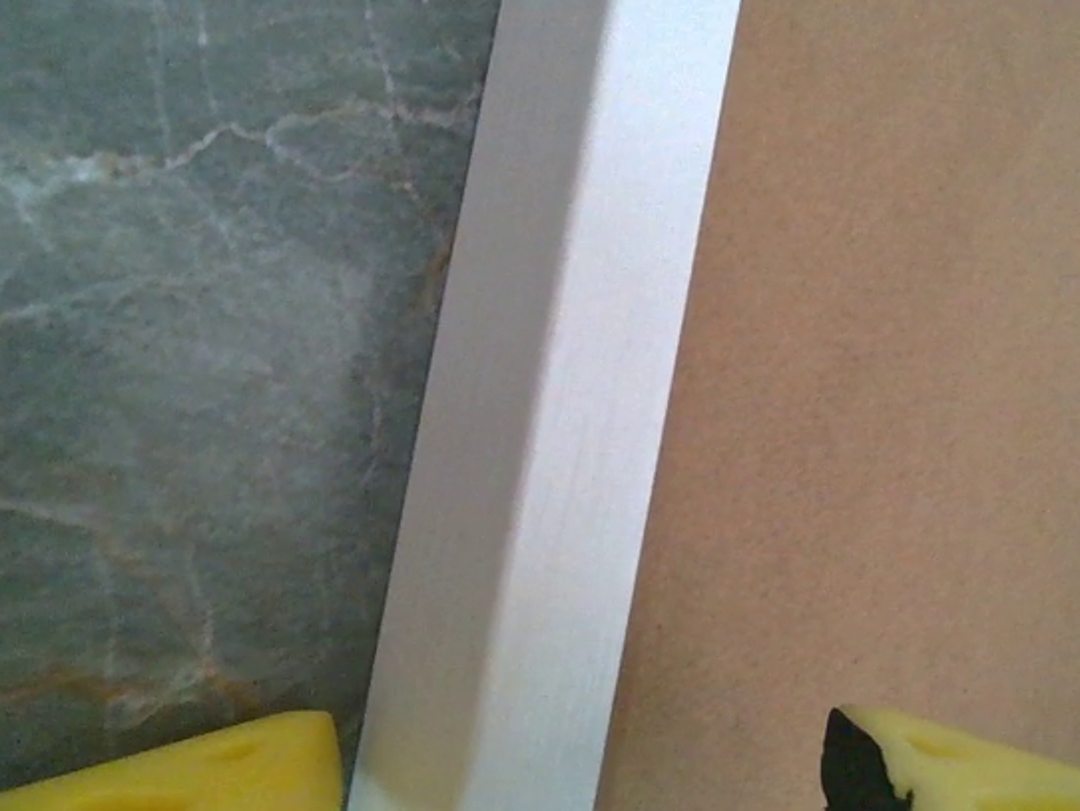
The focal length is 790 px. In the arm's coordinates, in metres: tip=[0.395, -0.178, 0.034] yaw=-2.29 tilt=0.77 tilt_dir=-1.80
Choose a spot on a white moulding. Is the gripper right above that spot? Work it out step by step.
White moulding: pixel (550, 375)
Spot straight below the gripper: (493, 700)
Gap right in the image ≈ -0.010 m, ignoring height (the point only appears right of the landing spot because of the viewpoint)
Gap up in the image ≈ 0.045 m
Image right, in the arm's axes = (cos(yaw), sin(yaw)) = (cos(-2.29), sin(-2.29)) = (-0.659, -0.752)
Image up, in the arm's axes = (-sin(yaw), cos(yaw)) = (0.752, -0.659)
Move = gap right * image right + gap up * image up = -0.010 * (-0.659, -0.752) + 0.045 * (0.752, -0.659) = (0.040, -0.022) m
New position = tip + move = (0.395, -0.178) + (0.040, -0.022) = (0.435, -0.200) m
Distance to move = sqrt(0.040^2 + (-0.022)^2) = 0.046 m
Lined up (within 0.02 m)? 0.046 >= 0.02, so no
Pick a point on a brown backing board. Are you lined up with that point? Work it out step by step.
Brown backing board: pixel (935, 501)
Spot straight below the gripper: (493, 700)
Gap right in the image ≈ 0.109 m
Gap up in the image ≈ 0.016 m
Image right, in the arm's axes = (cos(yaw), sin(yaw)) = (cos(-2.29), sin(-2.29)) = (-0.659, -0.752)
Image up, in the arm's axes = (-sin(yaw), cos(yaw)) = (0.752, -0.659)
Move = gap right * image right + gap up * image up = 0.109 * (-0.659, -0.752) + 0.016 * (0.752, -0.659) = (-0.060, -0.093) m
New position = tip + move = (0.395, -0.178) + (-0.060, -0.093) = (0.335, -0.271) m
Distance to move = sqrt((-0.060)^2 + (-0.093)^2) = 0.111 m
Lined up (within 0.02 m)? 0.111 >= 0.02, so no
